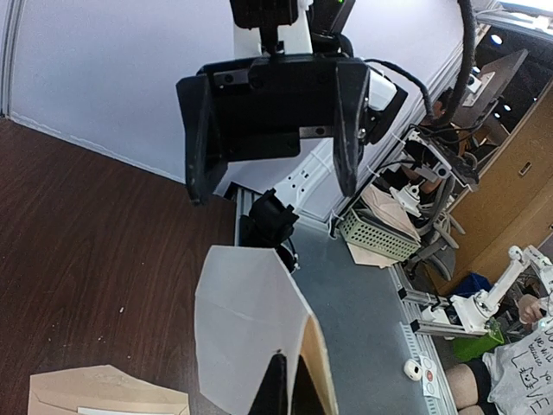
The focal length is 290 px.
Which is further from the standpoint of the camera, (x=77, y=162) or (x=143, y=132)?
(x=143, y=132)

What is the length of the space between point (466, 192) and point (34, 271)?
3.064 meters

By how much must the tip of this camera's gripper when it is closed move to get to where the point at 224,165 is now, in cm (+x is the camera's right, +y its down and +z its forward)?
(-4.0, -8.6, 9.1)

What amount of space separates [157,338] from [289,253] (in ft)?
1.198

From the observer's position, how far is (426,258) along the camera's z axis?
192.3cm

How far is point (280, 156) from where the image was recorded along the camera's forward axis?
19.4cm

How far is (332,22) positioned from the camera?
0.665 ft

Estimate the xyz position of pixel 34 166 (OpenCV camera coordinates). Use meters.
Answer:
(-0.529, -0.106, 0.455)

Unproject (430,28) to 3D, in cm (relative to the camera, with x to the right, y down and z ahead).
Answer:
(34.0, -43.6, 52.1)

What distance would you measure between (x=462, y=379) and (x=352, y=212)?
0.668m

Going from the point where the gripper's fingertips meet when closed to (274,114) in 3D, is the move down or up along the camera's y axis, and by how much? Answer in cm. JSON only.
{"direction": "up", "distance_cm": 11.8}

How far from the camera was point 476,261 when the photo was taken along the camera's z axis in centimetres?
221.9

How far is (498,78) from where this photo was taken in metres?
0.476

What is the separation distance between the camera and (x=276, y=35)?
0.152m

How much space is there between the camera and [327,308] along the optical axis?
1.997 feet

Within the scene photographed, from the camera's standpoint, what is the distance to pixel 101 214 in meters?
0.482

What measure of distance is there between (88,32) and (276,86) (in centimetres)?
62.1

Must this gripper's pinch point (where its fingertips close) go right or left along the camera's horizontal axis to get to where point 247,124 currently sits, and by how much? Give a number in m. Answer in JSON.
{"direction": "left", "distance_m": 0.025}

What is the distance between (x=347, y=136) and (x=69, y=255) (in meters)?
0.475

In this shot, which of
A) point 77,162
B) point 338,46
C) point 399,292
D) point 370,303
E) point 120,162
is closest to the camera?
point 338,46

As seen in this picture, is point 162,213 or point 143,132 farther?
point 143,132

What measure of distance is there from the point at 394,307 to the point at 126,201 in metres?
0.712

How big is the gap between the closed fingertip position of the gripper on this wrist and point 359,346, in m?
0.547

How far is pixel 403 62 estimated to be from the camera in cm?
57.7

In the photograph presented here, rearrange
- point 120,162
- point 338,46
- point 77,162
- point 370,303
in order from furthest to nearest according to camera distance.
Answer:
point 370,303
point 120,162
point 77,162
point 338,46

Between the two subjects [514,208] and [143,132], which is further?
[514,208]

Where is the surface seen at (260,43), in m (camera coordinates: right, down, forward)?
(-0.015, -0.109, 0.162)
